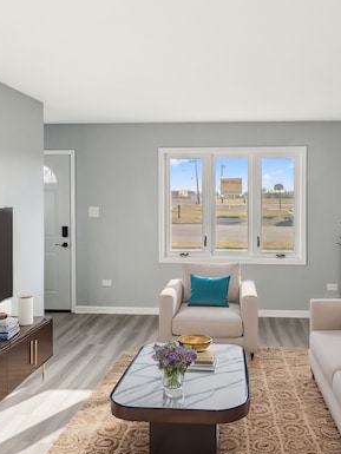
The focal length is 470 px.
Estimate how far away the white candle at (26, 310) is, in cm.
397.5
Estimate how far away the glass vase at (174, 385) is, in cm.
277.0
